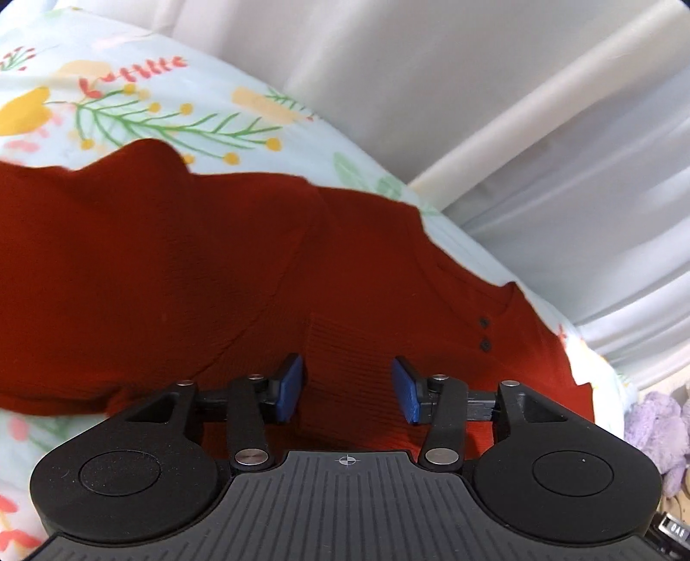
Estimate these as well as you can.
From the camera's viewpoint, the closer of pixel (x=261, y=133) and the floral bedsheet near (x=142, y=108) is the floral bedsheet near (x=142, y=108).
